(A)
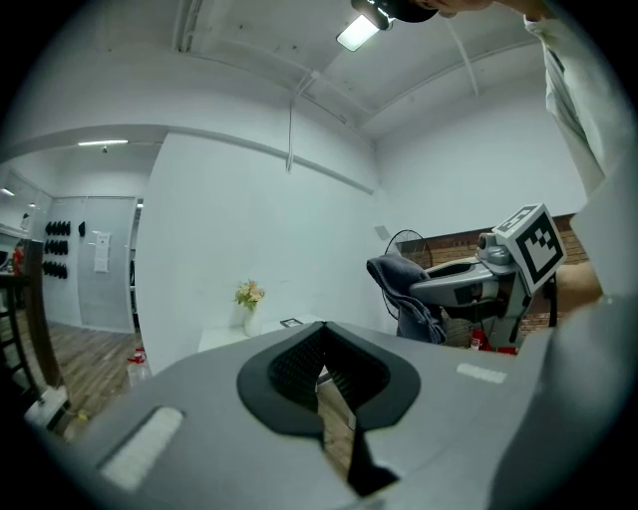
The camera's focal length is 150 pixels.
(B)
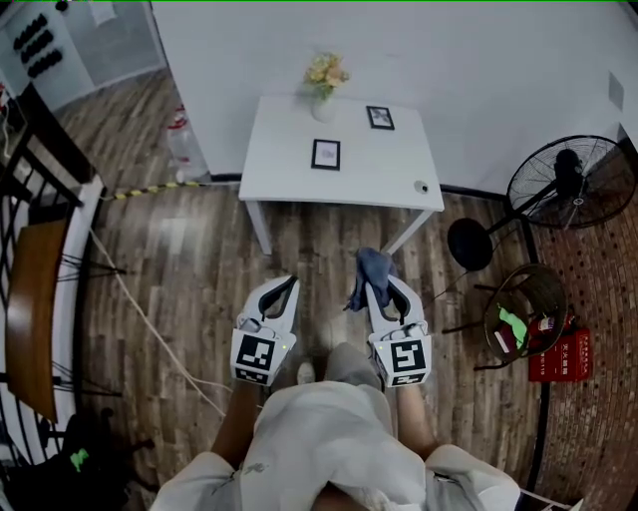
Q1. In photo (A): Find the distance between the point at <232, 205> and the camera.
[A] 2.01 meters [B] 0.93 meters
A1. B

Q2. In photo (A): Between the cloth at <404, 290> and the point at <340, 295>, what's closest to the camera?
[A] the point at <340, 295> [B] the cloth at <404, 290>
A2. B

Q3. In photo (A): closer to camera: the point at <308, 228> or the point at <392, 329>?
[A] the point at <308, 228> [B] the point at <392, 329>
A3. A

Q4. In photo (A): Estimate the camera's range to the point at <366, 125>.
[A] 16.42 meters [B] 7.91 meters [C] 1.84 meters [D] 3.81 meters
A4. C

